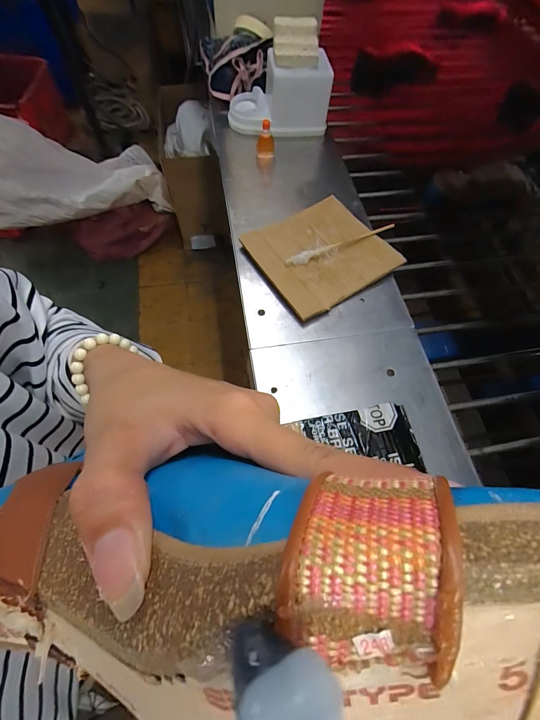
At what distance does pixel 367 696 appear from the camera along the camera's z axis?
0.07 metres

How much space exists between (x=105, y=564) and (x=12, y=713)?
0.767 feet

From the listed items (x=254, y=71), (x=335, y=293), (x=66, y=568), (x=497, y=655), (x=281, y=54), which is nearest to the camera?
(x=497, y=655)

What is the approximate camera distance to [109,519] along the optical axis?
0.09 meters

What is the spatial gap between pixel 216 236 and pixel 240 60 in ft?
2.74

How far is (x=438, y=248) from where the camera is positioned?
618 mm

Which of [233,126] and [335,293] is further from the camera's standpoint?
[233,126]

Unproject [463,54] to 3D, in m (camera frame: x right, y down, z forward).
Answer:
(0.592, -0.936, 0.997)

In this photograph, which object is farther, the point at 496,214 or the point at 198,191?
the point at 198,191

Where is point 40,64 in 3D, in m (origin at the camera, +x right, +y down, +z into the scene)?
(-1.053, -1.353, 1.492)

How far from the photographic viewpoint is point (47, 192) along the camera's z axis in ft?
4.25

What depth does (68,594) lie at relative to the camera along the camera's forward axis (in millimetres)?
99

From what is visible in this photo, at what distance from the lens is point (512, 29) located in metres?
1.02

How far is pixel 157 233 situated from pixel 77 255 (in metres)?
0.38

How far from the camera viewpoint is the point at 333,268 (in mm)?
497

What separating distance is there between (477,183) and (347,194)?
0.24 meters

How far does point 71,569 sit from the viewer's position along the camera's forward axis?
0.10 m

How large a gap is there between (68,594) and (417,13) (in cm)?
170.0

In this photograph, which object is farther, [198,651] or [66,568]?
[66,568]

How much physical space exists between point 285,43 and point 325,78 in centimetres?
8.8

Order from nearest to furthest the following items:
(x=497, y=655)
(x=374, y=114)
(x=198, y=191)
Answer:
(x=497, y=655) → (x=374, y=114) → (x=198, y=191)

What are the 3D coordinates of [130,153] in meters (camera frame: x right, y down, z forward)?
(-0.689, -1.017, 1.604)

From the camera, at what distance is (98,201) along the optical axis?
1372 millimetres
